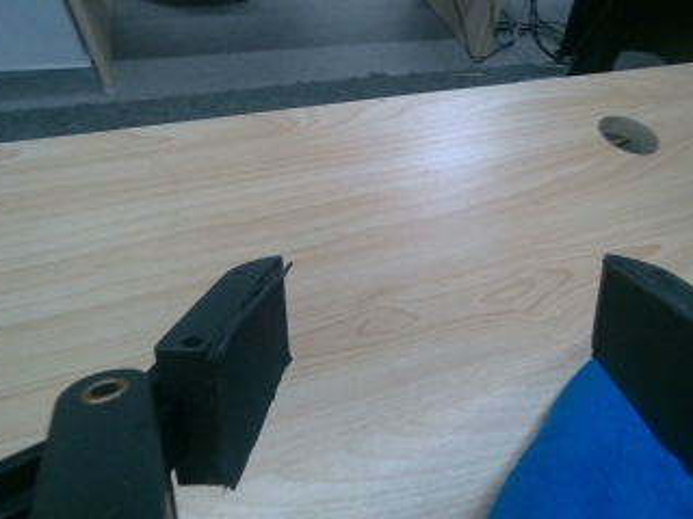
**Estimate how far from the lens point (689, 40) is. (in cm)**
102.2

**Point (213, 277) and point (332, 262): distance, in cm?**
6.2

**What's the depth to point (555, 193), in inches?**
12.0

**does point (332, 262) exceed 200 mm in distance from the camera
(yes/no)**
Yes.

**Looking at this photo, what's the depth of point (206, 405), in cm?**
7.0

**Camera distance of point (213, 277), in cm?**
24.8

